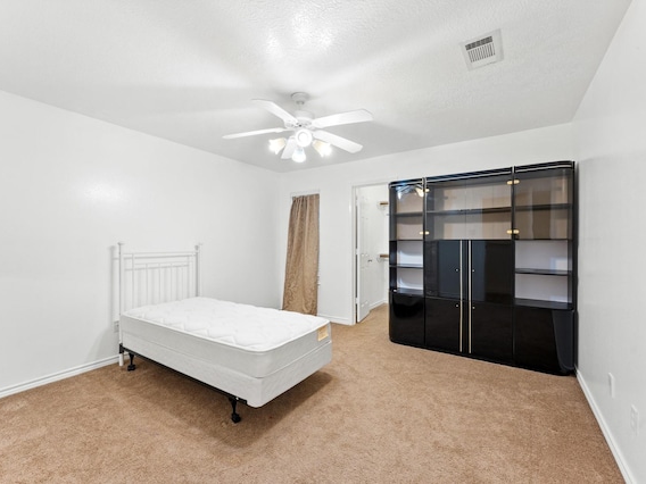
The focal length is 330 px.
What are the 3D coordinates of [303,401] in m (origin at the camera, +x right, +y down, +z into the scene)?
(-0.17, 1.30, 2.65)

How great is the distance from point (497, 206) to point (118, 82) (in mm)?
3828

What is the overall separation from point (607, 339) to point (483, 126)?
7.46 feet

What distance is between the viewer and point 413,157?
4354 mm

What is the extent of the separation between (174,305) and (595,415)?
3738mm

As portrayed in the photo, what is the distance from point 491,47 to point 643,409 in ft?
7.17

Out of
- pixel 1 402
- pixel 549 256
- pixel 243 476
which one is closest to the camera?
pixel 243 476

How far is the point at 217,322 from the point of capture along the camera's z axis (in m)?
2.78

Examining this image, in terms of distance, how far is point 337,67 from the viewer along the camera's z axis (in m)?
2.32

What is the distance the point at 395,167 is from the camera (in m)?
4.50

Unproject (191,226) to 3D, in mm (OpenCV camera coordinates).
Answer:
(-1689, -197, 4125)

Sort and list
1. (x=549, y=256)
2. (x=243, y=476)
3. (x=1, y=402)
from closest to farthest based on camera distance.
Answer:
(x=243, y=476), (x=1, y=402), (x=549, y=256)

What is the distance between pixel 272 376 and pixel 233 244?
276 centimetres

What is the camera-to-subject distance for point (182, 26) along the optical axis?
1889mm

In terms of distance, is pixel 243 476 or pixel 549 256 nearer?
pixel 243 476

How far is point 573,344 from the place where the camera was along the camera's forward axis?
317cm

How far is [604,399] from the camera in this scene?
228 centimetres

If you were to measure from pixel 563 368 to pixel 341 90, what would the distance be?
3.26m

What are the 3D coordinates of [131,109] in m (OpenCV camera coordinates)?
(-1.79, -1.23, 2.97)

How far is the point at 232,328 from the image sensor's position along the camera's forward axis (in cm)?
260

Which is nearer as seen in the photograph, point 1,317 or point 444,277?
point 1,317

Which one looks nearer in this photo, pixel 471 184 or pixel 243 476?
pixel 243 476

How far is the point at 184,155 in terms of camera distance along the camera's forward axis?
4041mm
